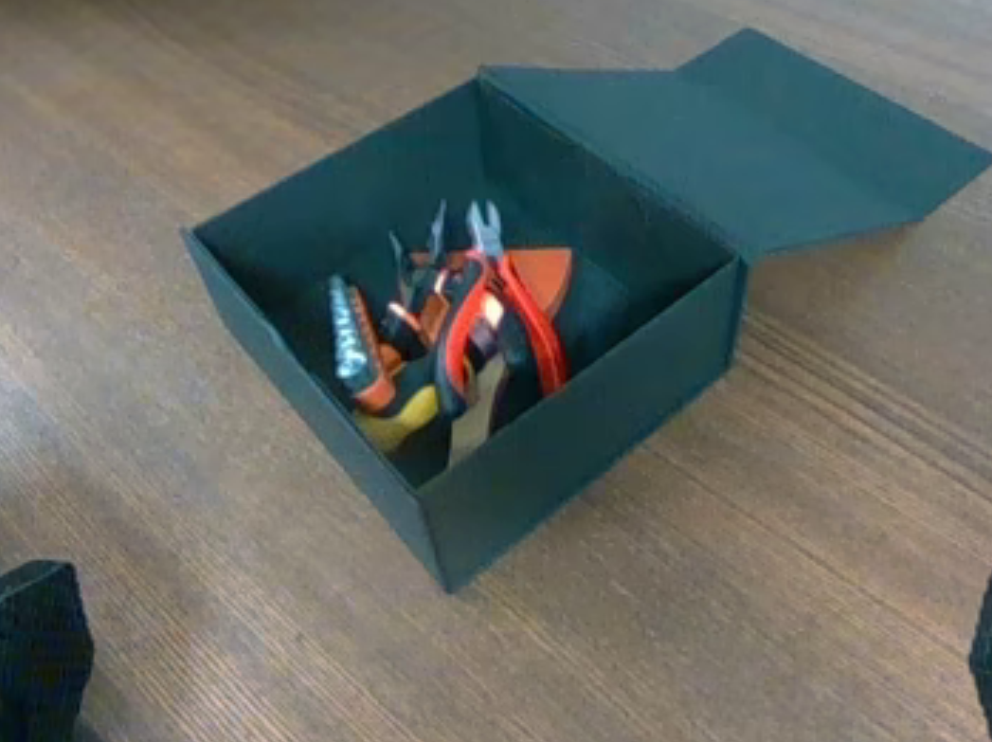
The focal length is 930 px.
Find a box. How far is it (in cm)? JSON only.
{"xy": [717, 163], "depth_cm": 49.5}
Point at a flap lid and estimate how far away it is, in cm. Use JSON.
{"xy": [785, 152], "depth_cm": 55.8}
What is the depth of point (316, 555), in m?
0.414
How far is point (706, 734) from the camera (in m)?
0.354
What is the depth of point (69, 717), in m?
0.094
